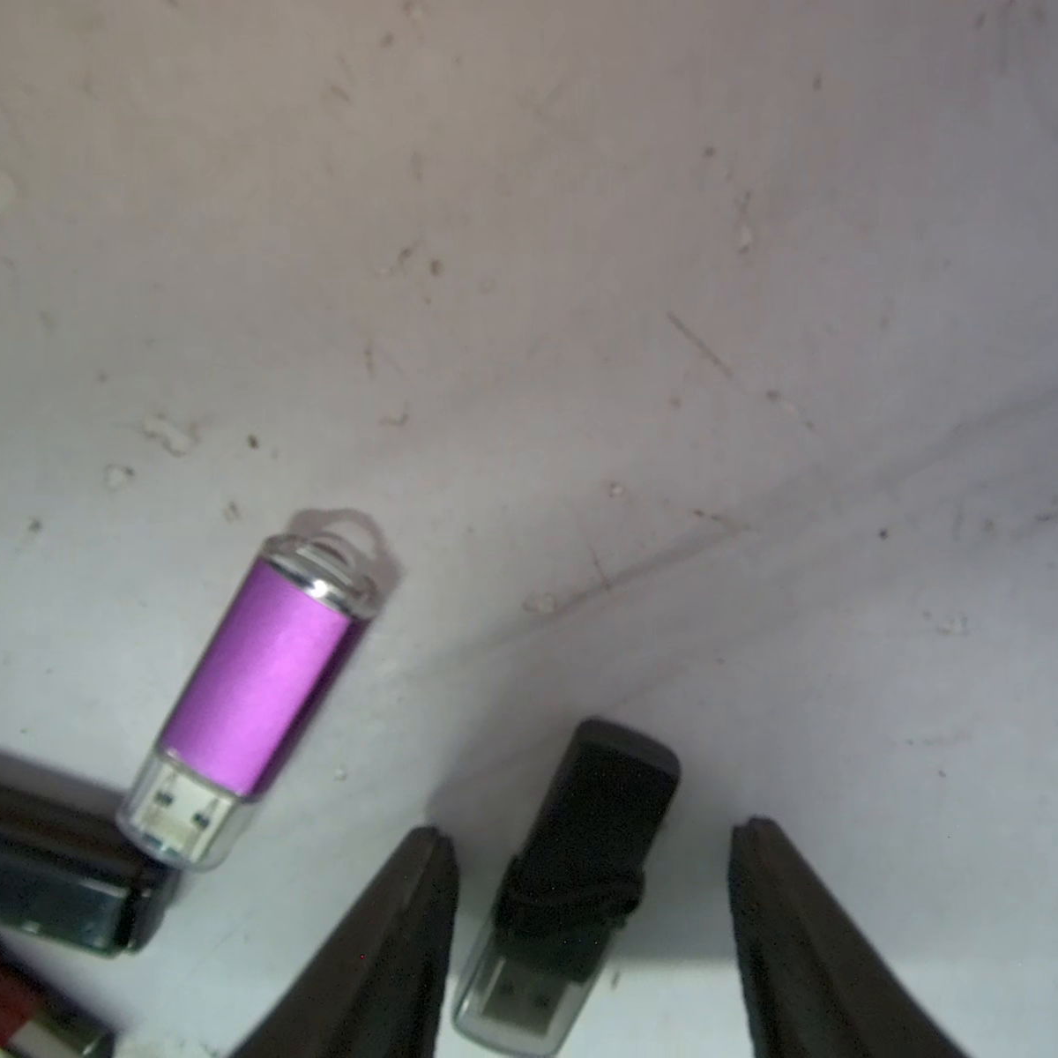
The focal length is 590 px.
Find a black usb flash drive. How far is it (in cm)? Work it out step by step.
Position in the image: (605, 795)
Endpoints: (509, 863), (626, 921)
Apparent span = sqrt((626 - 509)^2 + (921 - 863)^2) = 131 px
Physical span ≈ 2.1 cm
Depth = focal length * physical span / apparent span = 590 * 2.1 / 131 = 9.5 cm
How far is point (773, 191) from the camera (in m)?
0.081
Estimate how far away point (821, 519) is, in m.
0.089
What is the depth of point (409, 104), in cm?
7.8
